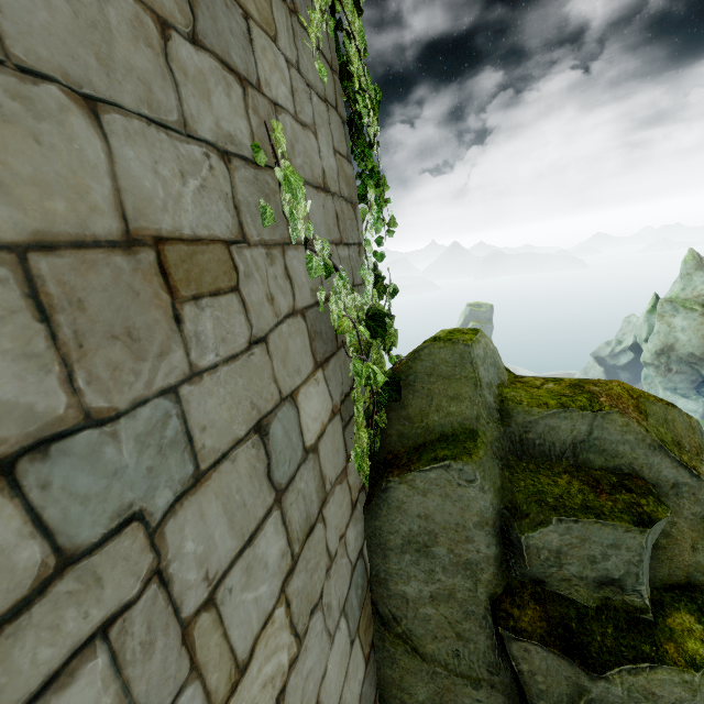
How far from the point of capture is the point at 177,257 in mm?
1104

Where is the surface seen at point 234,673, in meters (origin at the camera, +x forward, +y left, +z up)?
(1.19, 0.39, -1.08)

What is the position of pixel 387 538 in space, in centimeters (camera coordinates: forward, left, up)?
(258, -26, -137)

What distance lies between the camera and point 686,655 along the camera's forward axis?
1818mm

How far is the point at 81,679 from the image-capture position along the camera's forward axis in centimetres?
74

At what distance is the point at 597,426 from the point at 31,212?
2.97 meters

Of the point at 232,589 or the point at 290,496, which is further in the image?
the point at 290,496

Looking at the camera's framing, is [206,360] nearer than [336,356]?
Yes

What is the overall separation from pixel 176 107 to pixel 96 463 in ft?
3.68

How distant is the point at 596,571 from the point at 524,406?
1.04m

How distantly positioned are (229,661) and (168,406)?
2.90 feet

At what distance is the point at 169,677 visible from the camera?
37.5 inches

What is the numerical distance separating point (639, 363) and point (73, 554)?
9336cm

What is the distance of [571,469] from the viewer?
2.43 m

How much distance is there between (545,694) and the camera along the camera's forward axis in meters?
2.06

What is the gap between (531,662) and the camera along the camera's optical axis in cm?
208

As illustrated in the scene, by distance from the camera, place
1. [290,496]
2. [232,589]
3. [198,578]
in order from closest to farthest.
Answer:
[198,578] → [232,589] → [290,496]

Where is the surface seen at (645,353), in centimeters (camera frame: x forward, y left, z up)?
(5819, -4846, -27)

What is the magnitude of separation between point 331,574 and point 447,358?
5.34 feet

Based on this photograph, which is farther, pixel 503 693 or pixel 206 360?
pixel 503 693

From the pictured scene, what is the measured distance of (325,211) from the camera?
2.45m

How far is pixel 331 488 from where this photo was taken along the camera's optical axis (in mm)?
2129

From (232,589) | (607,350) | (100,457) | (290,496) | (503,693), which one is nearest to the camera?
(100,457)
